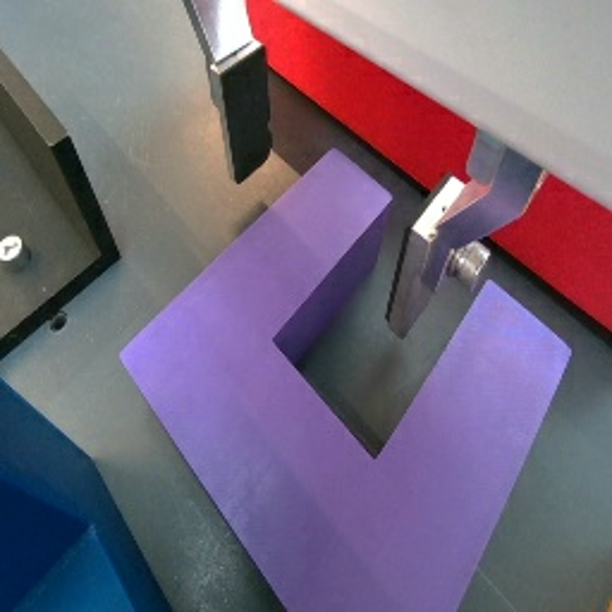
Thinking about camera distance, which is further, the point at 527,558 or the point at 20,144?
the point at 20,144

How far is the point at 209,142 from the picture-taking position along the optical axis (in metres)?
0.195

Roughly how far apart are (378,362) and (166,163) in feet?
0.419

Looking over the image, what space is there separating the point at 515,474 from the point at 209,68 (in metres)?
0.147

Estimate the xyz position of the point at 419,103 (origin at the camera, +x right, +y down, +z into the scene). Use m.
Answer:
(0.052, -0.066, 0.162)

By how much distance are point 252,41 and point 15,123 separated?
0.326 feet

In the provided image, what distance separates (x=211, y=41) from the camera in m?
0.140

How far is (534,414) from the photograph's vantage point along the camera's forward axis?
0.351 feet

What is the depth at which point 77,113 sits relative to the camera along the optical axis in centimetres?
20.1

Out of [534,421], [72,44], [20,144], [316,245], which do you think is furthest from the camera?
[72,44]

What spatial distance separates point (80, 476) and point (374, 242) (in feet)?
0.375

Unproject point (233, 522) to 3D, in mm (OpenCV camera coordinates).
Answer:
(-16, 40, 92)

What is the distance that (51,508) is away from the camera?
0.072 meters

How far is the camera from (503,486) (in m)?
0.098

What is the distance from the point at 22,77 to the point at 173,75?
3.83 inches

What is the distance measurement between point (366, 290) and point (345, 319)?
0.015 metres

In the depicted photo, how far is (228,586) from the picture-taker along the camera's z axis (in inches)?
4.41

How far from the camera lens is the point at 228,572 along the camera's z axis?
0.114 meters

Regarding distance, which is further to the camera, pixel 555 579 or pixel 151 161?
pixel 151 161

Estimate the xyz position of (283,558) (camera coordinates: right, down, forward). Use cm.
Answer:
(-0.4, 4.6, 8.9)

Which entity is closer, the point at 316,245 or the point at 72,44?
the point at 316,245

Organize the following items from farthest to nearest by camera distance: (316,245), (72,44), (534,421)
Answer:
(72,44)
(316,245)
(534,421)

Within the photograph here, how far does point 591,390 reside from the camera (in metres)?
0.143
